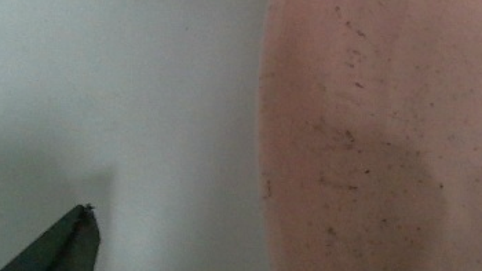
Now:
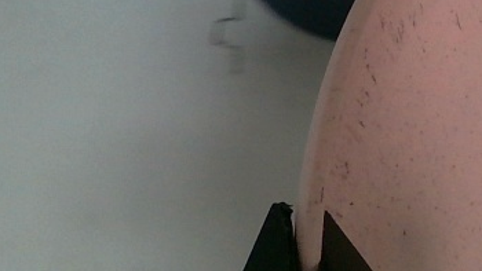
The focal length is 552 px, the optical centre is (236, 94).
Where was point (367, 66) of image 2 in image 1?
moved
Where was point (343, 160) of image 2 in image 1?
moved
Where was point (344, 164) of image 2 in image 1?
moved
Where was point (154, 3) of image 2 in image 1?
out of view
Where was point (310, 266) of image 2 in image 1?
on the gripper
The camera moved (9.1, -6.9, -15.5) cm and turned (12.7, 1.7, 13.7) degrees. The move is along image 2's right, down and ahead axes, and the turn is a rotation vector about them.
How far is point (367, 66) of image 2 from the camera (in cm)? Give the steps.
Same point in image 1: it moved, so can't triangulate
Estimated depth ≈ 12.2 cm
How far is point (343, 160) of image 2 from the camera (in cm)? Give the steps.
Same point in image 1: it moved, so can't triangulate
Estimated depth ≈ 11.5 cm
